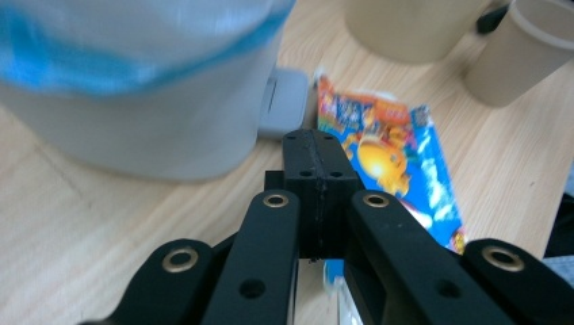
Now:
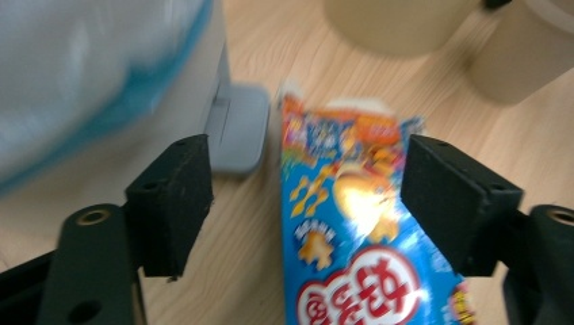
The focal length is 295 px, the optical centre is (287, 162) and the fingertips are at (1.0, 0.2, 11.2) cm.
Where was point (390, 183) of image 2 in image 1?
[402, 153]
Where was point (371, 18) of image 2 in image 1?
[387, 29]
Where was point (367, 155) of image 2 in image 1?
[383, 130]
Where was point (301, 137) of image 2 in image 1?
[332, 109]
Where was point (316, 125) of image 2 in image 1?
[343, 103]
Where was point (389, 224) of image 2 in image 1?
[401, 182]
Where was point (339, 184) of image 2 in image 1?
[361, 149]
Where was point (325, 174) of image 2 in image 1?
[351, 139]
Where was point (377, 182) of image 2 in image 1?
[391, 151]
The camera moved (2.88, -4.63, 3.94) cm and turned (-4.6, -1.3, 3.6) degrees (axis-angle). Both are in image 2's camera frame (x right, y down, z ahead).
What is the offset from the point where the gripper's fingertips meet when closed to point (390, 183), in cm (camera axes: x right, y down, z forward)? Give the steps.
In image 1: (402, 153)
Lens distortion: small
Corrected for the turn = (402, 153) rotated by (4.6, 1.3, -3.6) degrees = (409, 121)
Parallax in y = 121 − 183 = -62 px
Pixels from centre = 121 − 162 = -41 px
Depth = (focal length × move down − pixels from centre × move ahead) ÷ parallax = (295 × (-4.63) − (-41) × 3.94) ÷ (-62) = (-1365.85 − (-161.54)) ÷ (-62) = -1204.31 ÷ (-62) = 19.4 cm
Right of the camera = (x − centre x) × depth ÷ focal length = (390 − 287) × 19.4 ÷ 295 = 6.8 cm
Down from the camera = (y − centre y) × depth ÷ focal length = (183 − 162) × 19.4 ÷ 295 = 1.4 cm
From the fingertips = (right, down, depth) − fingertips = (6.8, 1.4, 19.4) − (1.0, 0.2, 11.2) = (5.8, 1.2, 8.2) cm
Is that point where the fingertips would close? no
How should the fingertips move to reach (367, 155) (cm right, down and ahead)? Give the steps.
In image 1: (383, 130)
Lens distortion: small
Corrected for the turn = (383, 130) rotated by (4.6, 1.3, -3.6) degrees = (389, 99)
Parallax in y = 99 − 155 = -56 px
Pixels from centre = 99 − 162 = -63 px
Depth = (focal length × move down − pixels from centre × move ahead) ÷ parallax = (295 × (-4.63) − (-63) × 3.94) ÷ (-56) = (-1365.85 − (-248.22)) ÷ (-56) = -1117.63 ÷ (-56) = 20.0 cm
Right of the camera = (x − centre x) × depth ÷ focal length = (367 − 287) × 20.0 ÷ 295 = 5.4 cm
Down from the camera = (y − centre y) × depth ÷ focal length = (155 − 162) × 20.0 ÷ 295 = -0.5 cm
From the fingertips = (right, down, depth) − fingertips = (5.4, -0.5, 20.0) − (1.0, 0.2, 11.2) = (4.4, -0.7, 8.8) cm
Is that point where the fingertips would close? no
